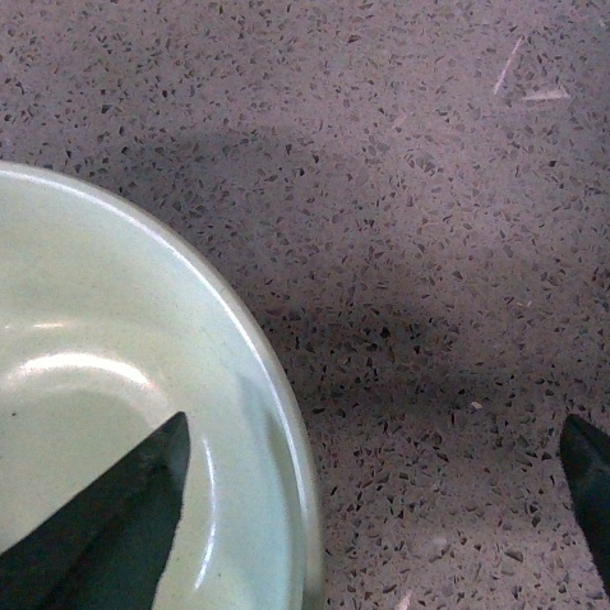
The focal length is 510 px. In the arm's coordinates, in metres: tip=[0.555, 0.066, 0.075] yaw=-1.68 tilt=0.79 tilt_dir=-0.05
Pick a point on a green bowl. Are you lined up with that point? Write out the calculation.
Green bowl: pixel (74, 326)
Going straight down, the gripper lands at: (360, 432)
Gap right in the image ≈ -0.072 m
Gap up in the image ≈ 0.024 m
Image right, in the arm's axes = (cos(yaw), sin(yaw)) = (cos(-1.68), sin(-1.68)) = (-0.109, -0.994)
Image up, in the arm's axes = (-sin(yaw), cos(yaw)) = (0.994, -0.109)
Move = gap right × image right + gap up × image up = -0.072 × (-0.109, -0.994) + 0.024 × (0.994, -0.109) = (0.032, 0.069) m
Goal = tip + move = (0.555, 0.066) + (0.032, 0.069) = (0.587, 0.135) m
Length of the move = √(0.032² + 0.069²) = 0.076 m
Lined up (within 0.02 m)? 0.076 ≥ 0.02, so no
